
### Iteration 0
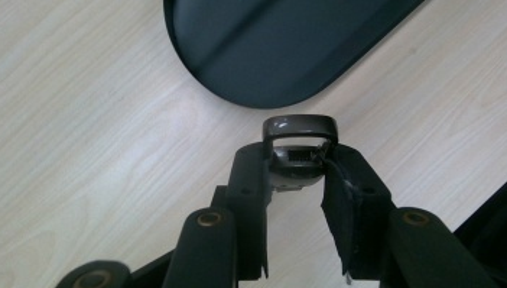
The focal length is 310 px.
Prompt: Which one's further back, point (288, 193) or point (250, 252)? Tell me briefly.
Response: Probably point (288, 193).

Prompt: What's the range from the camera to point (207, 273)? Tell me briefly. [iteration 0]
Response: The depth is 56mm.


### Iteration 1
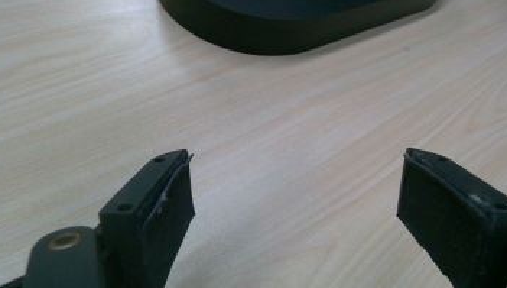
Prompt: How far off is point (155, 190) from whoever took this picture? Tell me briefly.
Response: That's 77mm.

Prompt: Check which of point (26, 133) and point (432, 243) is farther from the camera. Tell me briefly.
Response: My answer is point (26, 133).


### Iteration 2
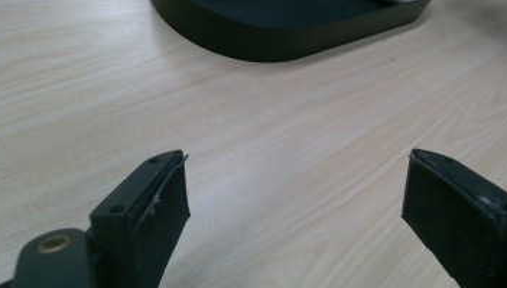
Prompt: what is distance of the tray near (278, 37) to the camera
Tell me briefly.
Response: Estimated at 202mm.

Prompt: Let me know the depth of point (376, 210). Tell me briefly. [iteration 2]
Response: The camera is 172mm from point (376, 210).

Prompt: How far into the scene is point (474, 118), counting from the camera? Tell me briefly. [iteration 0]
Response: Somewhere near 274mm.

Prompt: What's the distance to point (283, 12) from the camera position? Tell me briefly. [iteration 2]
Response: It's roughly 258mm from the lens.

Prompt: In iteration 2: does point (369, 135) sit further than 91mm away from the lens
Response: yes

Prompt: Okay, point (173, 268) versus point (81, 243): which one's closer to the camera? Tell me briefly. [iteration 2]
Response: It looks like point (81, 243) is nearer.

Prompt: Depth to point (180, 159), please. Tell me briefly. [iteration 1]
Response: Point (180, 159) sits about 95mm away.

